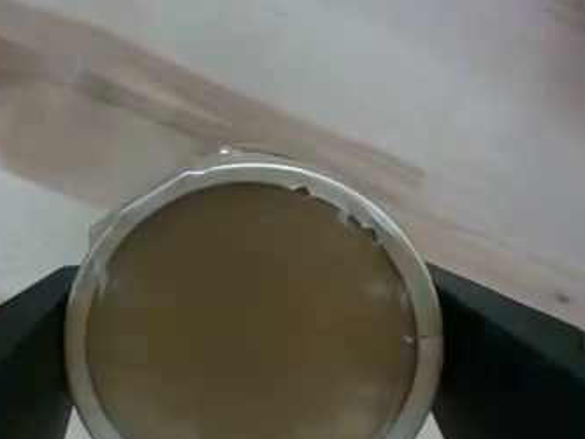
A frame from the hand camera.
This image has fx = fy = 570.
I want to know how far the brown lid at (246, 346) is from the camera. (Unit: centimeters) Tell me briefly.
Close to 9.1 cm.
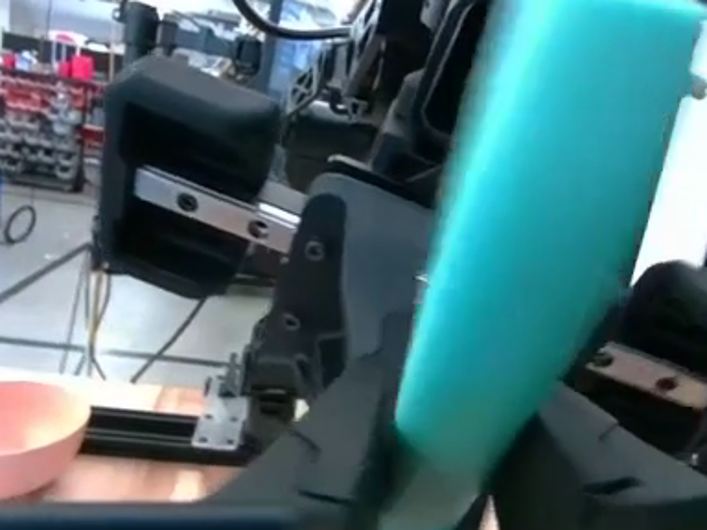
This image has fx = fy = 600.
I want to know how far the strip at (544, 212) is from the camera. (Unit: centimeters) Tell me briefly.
Close to 6.2 cm.
